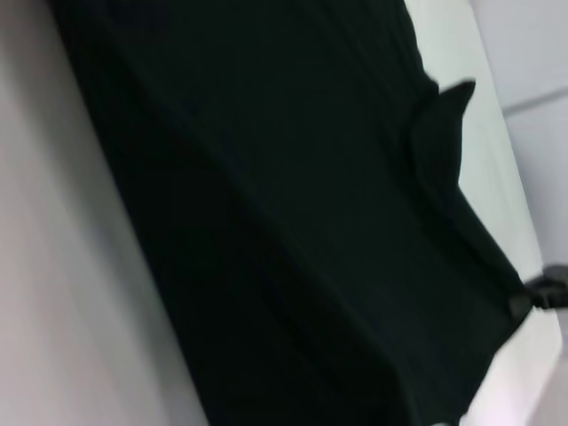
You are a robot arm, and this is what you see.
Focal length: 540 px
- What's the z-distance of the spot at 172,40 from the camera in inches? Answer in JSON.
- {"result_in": 10.3}
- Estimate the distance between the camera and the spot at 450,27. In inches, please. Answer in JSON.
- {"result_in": 28.4}
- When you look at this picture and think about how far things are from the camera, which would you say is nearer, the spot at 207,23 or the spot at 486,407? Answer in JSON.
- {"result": "spot at 207,23"}
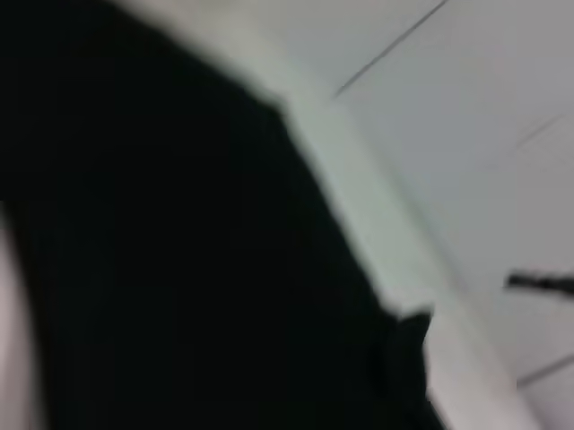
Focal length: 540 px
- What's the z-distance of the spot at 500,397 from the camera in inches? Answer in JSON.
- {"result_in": 35.2}
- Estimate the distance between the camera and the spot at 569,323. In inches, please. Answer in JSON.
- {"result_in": 35.8}
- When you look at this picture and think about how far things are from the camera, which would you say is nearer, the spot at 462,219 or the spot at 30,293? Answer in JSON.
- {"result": "spot at 30,293"}
